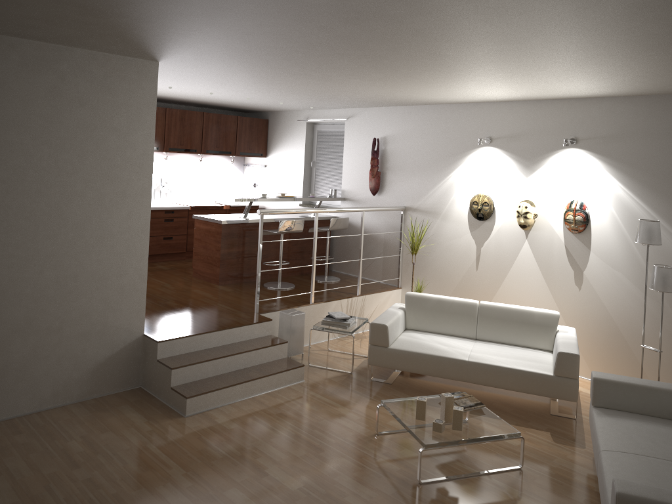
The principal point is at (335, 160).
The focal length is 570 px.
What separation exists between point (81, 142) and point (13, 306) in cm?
131

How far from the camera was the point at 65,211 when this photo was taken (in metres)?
4.47

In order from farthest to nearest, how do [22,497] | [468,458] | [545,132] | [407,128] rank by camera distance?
1. [407,128]
2. [545,132]
3. [468,458]
4. [22,497]

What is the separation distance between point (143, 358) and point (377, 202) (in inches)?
148

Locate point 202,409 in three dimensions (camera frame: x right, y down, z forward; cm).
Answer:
(-105, 196, 452)

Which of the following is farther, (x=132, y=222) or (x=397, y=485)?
(x=132, y=222)

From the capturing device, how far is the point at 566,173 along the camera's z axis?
5928 mm

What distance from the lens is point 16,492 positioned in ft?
11.0

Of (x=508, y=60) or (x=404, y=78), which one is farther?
(x=404, y=78)

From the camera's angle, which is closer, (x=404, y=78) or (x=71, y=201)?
(x=71, y=201)

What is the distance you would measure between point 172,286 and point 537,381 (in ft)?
13.7

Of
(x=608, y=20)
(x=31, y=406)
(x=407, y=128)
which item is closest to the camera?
(x=608, y=20)

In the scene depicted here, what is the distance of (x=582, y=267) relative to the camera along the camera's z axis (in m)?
5.77

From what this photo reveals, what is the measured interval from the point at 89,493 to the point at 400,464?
1.95 m

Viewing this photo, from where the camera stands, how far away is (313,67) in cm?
481

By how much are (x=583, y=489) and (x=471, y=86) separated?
10.9 ft

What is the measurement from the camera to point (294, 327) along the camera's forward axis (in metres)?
5.73

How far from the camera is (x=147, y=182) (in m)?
4.93

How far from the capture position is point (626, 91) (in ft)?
17.2

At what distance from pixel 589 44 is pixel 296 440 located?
131 inches

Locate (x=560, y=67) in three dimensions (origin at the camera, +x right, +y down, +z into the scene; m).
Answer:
(1.65, -0.68, 4.23)

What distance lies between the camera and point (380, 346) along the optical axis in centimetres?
520

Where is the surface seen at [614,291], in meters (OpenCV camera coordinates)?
(2.69, 1.27, 5.54)
